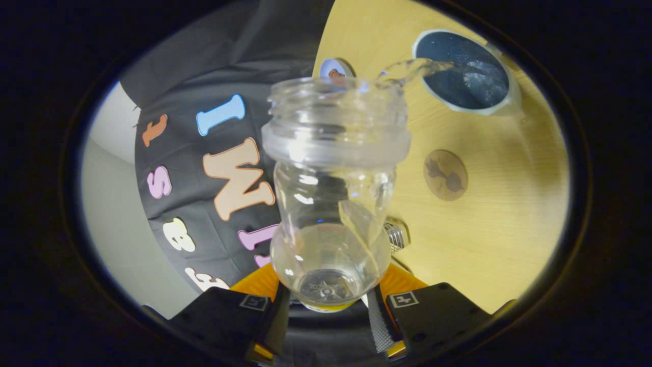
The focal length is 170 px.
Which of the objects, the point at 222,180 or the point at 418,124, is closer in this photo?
the point at 418,124

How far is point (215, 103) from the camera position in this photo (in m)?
0.633

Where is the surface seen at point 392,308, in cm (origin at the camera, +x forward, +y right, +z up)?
(5.6, 3.0, -6.5)

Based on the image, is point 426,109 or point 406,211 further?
point 406,211

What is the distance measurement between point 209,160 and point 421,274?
1020mm

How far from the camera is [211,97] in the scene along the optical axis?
2.031 feet

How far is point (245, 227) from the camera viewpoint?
721 millimetres

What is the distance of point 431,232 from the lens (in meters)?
0.286

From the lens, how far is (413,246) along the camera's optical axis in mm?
366

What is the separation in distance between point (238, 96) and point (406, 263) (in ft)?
3.656

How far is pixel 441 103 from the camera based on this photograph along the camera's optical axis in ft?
0.534

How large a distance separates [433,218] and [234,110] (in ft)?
3.120

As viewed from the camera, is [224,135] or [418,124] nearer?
[418,124]

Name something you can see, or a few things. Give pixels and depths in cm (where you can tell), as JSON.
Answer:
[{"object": "dark motif", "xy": [454, 181], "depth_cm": 20.1}, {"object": "wooden table", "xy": [499, 214]}, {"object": "clear plastic bottle", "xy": [333, 204]}]

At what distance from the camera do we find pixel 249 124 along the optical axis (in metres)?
0.684

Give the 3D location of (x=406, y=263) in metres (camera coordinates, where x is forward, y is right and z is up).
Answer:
(0.421, 0.231, -0.253)

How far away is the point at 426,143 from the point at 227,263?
3.439 ft

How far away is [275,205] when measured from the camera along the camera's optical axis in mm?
733
